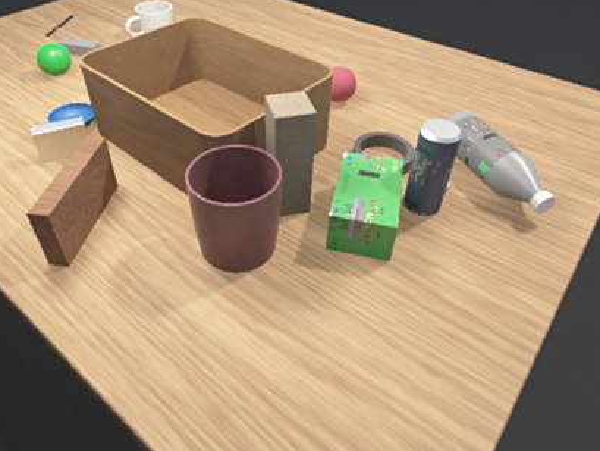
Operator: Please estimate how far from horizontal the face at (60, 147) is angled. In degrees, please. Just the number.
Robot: 90
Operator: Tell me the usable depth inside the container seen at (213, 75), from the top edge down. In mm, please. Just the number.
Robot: 128
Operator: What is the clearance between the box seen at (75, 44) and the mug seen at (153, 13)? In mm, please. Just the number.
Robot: 65
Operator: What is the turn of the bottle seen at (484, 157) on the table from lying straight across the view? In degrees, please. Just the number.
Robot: 69
